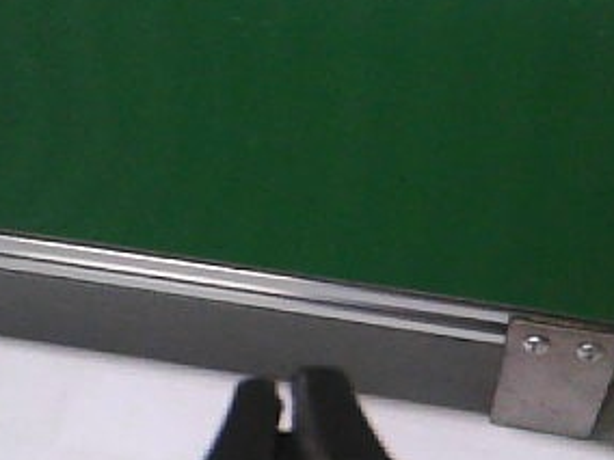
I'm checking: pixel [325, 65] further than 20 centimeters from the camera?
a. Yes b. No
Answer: a
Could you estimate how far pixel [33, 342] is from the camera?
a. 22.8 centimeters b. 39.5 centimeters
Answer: b
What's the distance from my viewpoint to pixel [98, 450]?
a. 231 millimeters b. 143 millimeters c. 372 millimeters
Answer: c
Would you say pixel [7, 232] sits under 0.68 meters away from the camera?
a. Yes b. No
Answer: a
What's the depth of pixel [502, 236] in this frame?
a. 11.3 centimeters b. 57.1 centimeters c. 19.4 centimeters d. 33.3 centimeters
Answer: d
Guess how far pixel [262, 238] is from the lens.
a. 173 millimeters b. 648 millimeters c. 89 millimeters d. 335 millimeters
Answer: d
